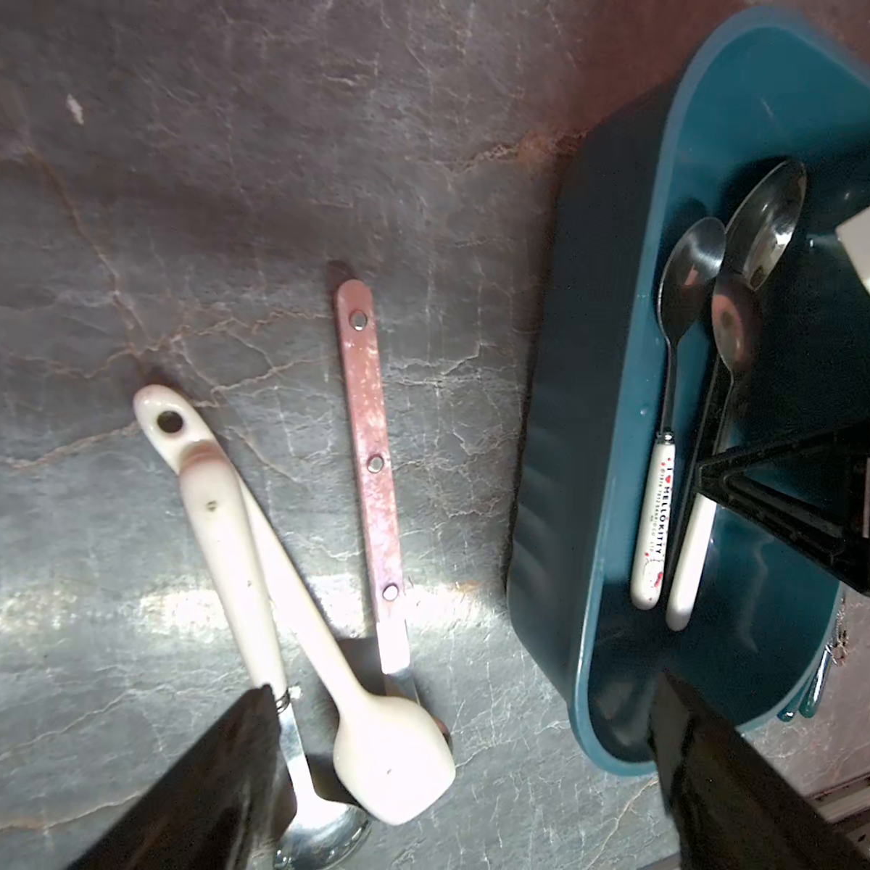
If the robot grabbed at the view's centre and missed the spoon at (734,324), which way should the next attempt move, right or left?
right
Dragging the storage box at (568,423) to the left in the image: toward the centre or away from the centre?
toward the centre
